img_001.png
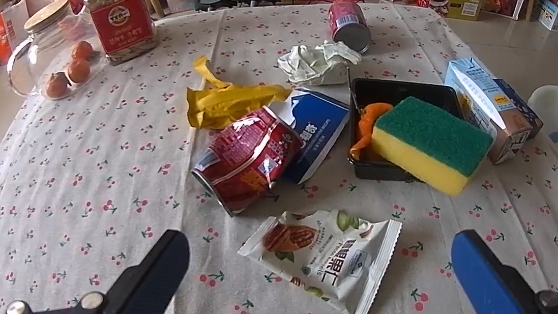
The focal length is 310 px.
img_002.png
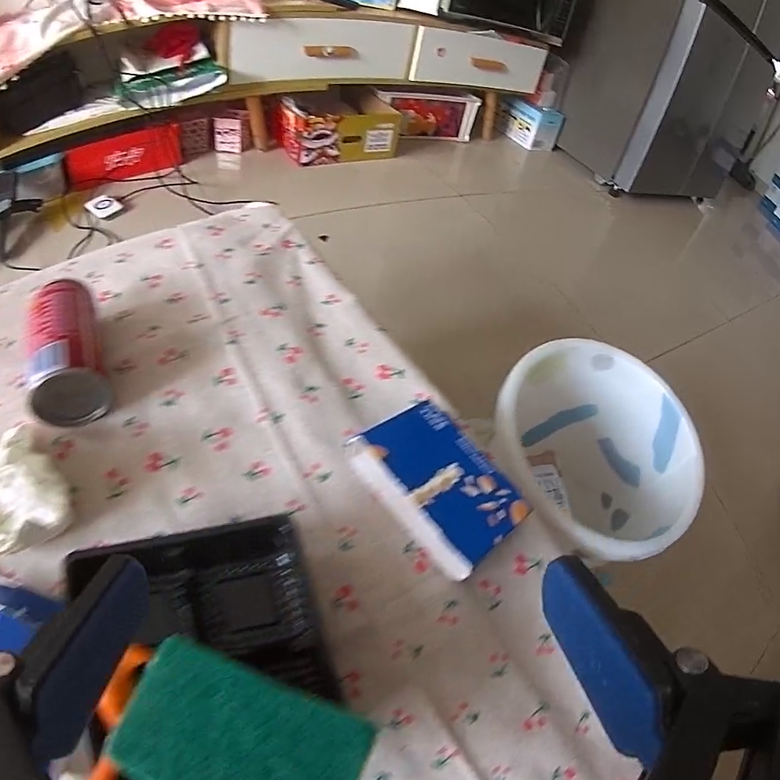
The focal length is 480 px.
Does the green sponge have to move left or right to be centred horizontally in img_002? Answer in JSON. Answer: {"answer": "right"}
